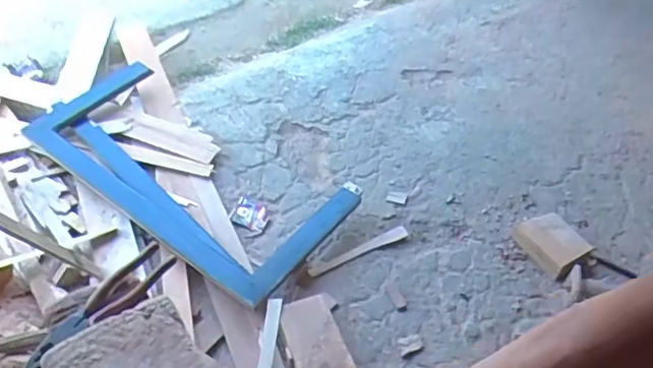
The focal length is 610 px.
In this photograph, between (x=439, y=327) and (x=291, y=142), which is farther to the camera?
(x=291, y=142)

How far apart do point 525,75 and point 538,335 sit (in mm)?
1908

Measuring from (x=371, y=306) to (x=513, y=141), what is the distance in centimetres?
79.0

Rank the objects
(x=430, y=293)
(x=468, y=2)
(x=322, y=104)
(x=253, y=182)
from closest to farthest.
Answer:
(x=430, y=293)
(x=253, y=182)
(x=322, y=104)
(x=468, y=2)

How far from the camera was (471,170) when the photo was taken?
1.82 metres

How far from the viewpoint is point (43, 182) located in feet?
5.17

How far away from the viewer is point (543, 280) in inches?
61.17

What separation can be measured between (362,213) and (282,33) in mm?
886

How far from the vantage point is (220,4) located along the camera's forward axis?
7.433 ft

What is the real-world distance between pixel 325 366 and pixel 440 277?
0.42 meters

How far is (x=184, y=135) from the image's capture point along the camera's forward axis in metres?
1.76

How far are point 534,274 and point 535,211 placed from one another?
0.22 metres

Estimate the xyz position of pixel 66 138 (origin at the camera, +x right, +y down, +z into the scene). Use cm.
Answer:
(-70.8, -12.3, 165.6)

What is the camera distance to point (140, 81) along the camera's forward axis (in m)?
1.82

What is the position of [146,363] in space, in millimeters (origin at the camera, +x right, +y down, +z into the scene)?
(-175, 175, 593)

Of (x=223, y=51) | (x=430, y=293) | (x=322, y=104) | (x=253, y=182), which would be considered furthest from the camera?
(x=223, y=51)

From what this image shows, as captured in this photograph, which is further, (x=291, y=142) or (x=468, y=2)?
(x=468, y=2)

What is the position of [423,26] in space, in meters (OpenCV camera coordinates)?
(0.357, -0.577, 2.231)

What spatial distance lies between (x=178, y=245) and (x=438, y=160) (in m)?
0.81

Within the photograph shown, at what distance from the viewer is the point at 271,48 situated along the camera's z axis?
2.15 metres

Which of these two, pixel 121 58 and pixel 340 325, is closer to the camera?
pixel 340 325

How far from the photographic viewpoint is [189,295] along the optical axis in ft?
4.58

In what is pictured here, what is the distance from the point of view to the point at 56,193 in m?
1.57
